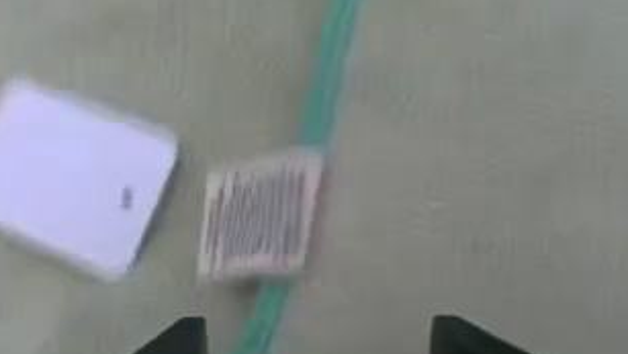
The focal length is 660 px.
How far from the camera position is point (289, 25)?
17.3cm

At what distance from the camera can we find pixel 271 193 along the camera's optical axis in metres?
0.160

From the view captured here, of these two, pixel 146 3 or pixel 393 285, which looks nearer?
pixel 393 285

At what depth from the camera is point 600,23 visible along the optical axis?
16.6cm

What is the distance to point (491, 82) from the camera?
164 mm

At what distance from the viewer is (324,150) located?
0.538 feet

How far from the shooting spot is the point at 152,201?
0.519ft

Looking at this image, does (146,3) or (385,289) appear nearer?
(385,289)

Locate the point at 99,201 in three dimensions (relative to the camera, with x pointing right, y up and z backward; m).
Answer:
(-0.052, -0.006, -0.157)

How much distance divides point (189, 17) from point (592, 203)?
0.108 meters

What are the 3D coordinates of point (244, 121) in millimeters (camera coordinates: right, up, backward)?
(-18, 14, -166)

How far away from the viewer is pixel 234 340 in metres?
0.148

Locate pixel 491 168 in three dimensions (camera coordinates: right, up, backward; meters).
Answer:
(0.041, 0.002, -0.158)

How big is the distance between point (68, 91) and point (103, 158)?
0.021 m

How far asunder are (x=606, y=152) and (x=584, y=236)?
2.0 centimetres

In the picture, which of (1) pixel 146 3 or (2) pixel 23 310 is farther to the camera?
(1) pixel 146 3

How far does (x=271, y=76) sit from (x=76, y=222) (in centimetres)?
6.0

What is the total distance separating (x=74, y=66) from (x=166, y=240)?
0.053 m

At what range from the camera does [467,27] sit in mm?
169

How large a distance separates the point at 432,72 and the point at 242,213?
0.058 metres

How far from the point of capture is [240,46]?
0.172m
